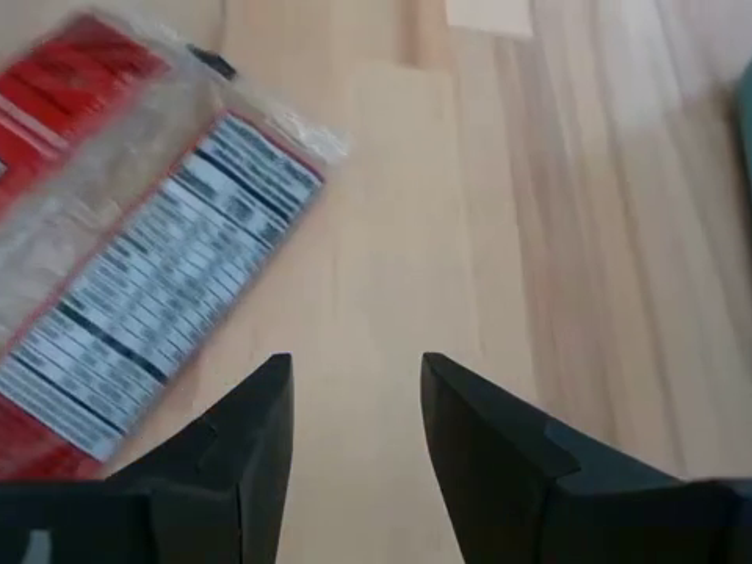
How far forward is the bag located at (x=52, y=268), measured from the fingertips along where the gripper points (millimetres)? 45 mm
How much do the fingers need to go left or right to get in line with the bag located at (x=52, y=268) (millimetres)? 89 mm left
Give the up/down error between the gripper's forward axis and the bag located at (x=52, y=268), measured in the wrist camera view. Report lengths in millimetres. 8 mm up
